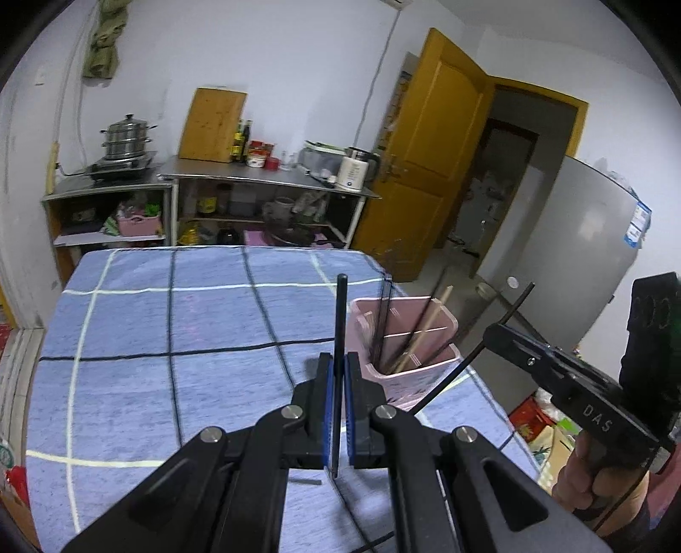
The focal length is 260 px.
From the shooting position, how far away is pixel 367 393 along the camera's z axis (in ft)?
0.30

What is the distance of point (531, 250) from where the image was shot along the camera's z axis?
936mm

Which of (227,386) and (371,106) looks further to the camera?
(371,106)

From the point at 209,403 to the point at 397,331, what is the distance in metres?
0.27

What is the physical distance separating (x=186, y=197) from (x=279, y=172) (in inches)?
21.72

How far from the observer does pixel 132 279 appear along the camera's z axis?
0.39m

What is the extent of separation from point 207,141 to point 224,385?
1434mm

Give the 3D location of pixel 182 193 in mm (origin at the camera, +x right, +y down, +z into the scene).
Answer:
(-849, -544, 1186)

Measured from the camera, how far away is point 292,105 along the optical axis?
129.8 centimetres

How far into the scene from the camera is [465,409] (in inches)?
15.11

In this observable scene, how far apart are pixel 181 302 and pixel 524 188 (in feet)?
10.52

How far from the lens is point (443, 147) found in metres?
1.52

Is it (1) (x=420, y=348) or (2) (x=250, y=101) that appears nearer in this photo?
(1) (x=420, y=348)

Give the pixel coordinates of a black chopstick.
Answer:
[339,332]

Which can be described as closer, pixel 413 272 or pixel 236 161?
pixel 236 161

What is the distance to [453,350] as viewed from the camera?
0.34 m

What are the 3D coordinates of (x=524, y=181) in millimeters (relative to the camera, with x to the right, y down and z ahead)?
(2105, -1245, 2188)

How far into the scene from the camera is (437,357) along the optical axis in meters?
0.36
